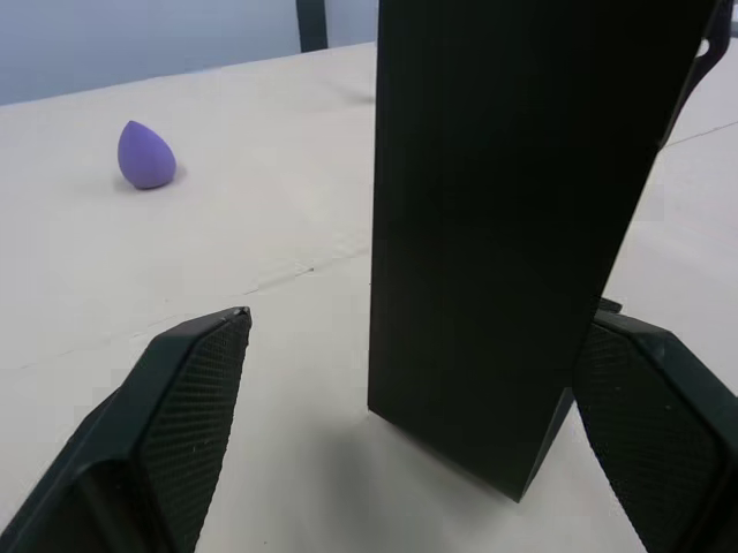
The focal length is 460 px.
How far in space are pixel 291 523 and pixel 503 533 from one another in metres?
0.063

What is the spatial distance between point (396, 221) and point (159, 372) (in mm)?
59

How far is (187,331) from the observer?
8.0 centimetres

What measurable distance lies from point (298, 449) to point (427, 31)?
0.430 feet

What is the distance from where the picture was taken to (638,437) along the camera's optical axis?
2.84 inches

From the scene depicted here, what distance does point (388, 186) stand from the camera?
0.102m

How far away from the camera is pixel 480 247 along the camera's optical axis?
0.094 meters

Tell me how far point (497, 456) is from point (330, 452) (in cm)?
5.8

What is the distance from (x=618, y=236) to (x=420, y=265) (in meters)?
0.042

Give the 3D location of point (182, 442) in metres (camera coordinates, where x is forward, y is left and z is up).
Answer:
(0.067, 0.027, -0.024)

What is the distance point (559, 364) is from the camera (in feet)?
0.308

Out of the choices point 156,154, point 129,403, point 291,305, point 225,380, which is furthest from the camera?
point 156,154

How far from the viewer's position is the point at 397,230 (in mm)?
105

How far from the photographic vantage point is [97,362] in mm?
193

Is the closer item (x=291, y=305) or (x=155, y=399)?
(x=155, y=399)

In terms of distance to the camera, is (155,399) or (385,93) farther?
(385,93)

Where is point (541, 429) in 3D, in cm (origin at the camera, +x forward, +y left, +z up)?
(10.6, -4.2, -3.6)

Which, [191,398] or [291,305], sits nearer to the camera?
[191,398]

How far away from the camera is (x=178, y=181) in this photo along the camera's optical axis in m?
0.320

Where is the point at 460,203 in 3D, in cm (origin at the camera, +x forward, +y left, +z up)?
(9.3, -2.0, 1.5)

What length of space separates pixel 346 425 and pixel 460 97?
0.387 feet

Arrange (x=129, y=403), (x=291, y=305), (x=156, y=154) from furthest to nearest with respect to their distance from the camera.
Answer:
(x=156, y=154), (x=291, y=305), (x=129, y=403)

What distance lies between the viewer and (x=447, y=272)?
0.101 meters
